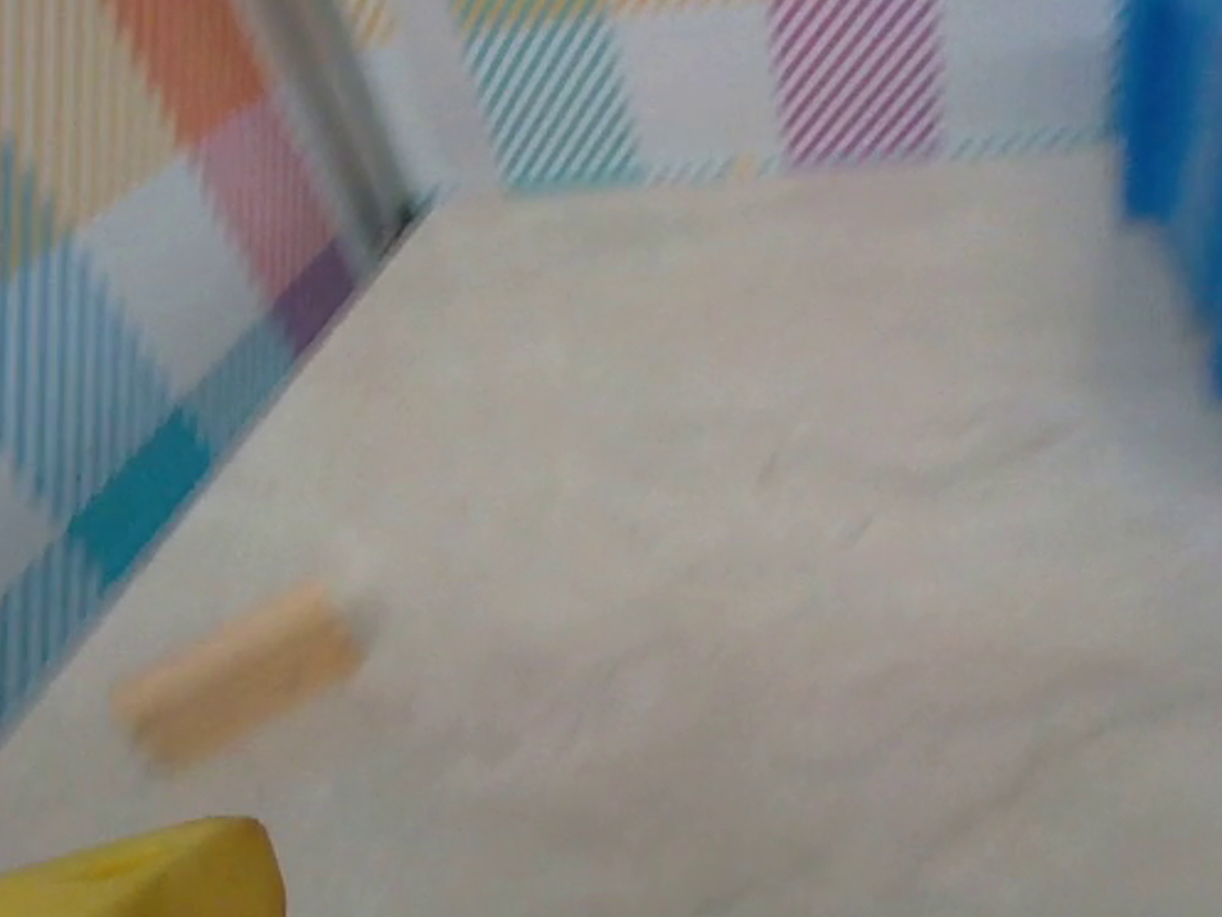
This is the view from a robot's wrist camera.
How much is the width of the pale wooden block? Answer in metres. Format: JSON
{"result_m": 0.030}
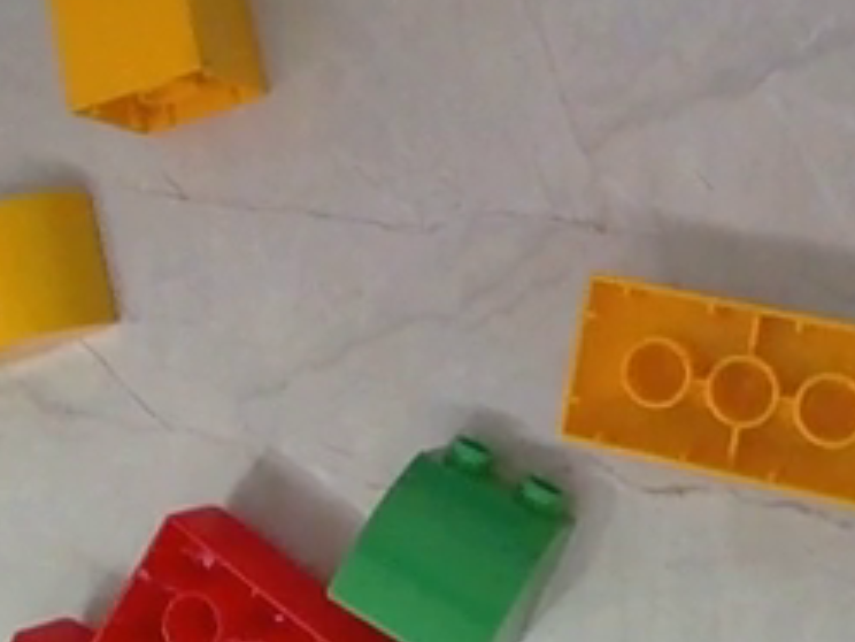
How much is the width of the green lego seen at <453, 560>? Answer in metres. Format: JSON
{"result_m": 0.034}
